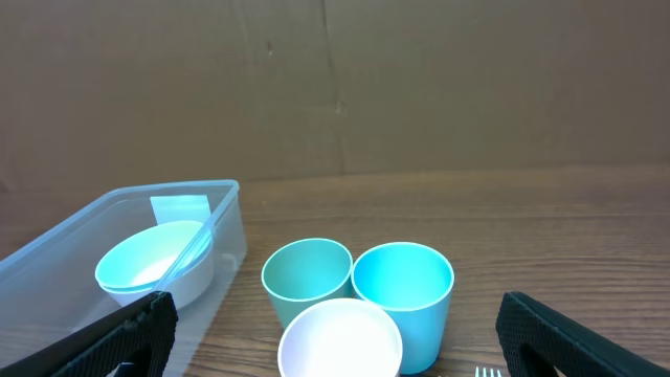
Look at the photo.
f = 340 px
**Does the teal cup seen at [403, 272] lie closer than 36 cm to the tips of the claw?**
Yes

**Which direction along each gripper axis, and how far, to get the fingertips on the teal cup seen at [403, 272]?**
Right 6.1 cm, then down 11.9 cm, then forward 16.6 cm

